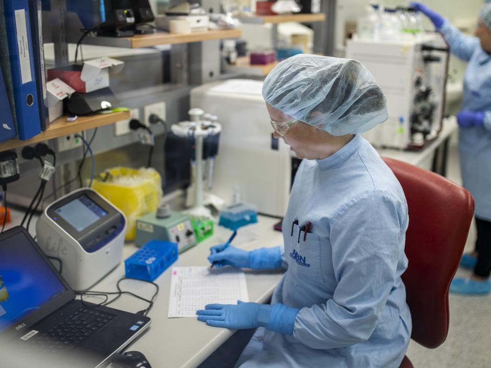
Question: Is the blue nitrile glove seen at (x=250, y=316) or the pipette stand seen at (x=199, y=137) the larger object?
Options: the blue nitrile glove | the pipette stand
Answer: the pipette stand

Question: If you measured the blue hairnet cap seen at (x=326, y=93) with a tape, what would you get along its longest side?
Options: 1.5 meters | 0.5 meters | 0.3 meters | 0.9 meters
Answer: 0.3 meters

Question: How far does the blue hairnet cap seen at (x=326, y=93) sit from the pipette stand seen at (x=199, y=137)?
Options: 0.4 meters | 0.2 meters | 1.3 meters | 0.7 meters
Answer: 0.7 meters

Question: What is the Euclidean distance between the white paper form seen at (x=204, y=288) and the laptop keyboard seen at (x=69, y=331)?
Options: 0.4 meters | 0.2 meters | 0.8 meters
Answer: 0.4 meters

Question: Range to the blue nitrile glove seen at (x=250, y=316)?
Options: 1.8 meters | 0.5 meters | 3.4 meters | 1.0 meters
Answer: 1.8 meters

